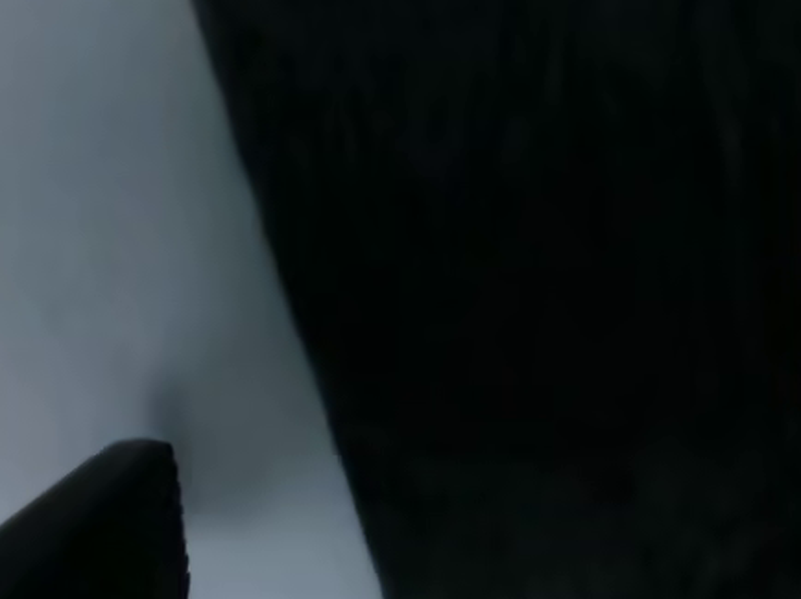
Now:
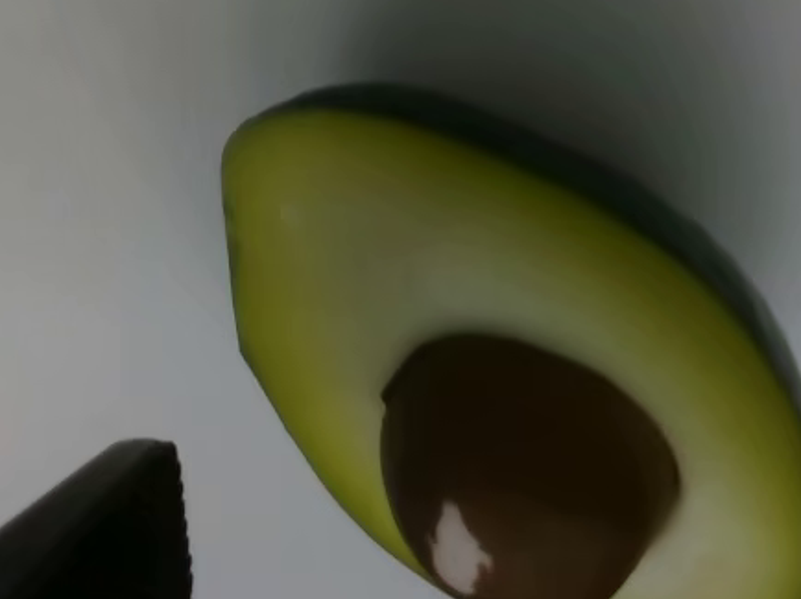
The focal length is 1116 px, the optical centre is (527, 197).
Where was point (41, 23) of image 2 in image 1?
out of view
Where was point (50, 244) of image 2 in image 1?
out of view
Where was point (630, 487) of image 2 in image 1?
out of view
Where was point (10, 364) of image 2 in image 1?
out of view
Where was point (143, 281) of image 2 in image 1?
out of view
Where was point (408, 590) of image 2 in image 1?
out of view
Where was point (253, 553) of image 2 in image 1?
out of view
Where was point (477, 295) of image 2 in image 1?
out of view
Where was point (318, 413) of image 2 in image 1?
out of view
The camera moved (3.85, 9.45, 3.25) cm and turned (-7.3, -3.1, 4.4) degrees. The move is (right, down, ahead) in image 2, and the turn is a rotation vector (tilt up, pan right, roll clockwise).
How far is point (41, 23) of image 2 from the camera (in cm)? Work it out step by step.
Match in image 1: out of view, so can't triangulate
Depth by eye ~ 15.2 cm
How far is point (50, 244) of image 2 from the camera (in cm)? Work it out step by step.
Match in image 1: out of view, so can't triangulate
Depth by eye ~ 17.3 cm
